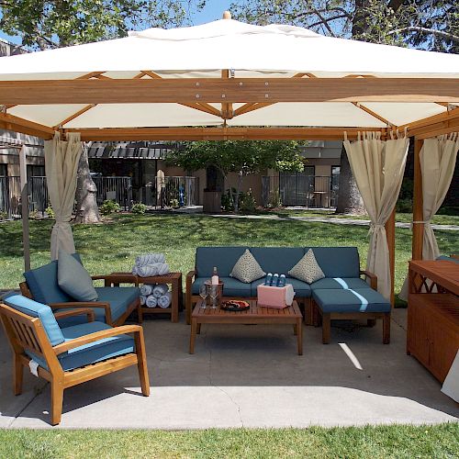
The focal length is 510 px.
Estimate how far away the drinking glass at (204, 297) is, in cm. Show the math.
Endpoints: (205, 282), (203, 308)
Actual size ≈ 29.8 cm
Apparent size = sqrt((205 - 203)^2 + (308 - 282)^2) = 26 px
Distance from the camera = focal length * actual size / apparent size = 510 * 29.8 / 26 = 584.5 cm
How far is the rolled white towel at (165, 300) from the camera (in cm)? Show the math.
Endpoints: (166, 293), (166, 308)
Actual size ≈ 20.6 cm
Apparent size = 308 - 293 = 15 px
Distance from the camera = focal length * actual size / apparent size = 510 * 20.6 / 15 = 700.4 cm
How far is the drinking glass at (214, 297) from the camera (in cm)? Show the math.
Endpoints: (213, 284), (213, 308)
Actual size ≈ 27.0 cm
Apparent size = 308 - 284 = 24 px
Distance from the camera = focal length * actual size / apparent size = 510 * 27.0 / 24 = 573.8 cm
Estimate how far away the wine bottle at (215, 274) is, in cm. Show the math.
Endpoints: (214, 266), (214, 285)
Actual size ≈ 21.1 cm
Apparent size = 285 - 266 = 19 px
Distance from the camera = focal length * actual size / apparent size = 510 * 21.1 / 19 = 566.4 cm
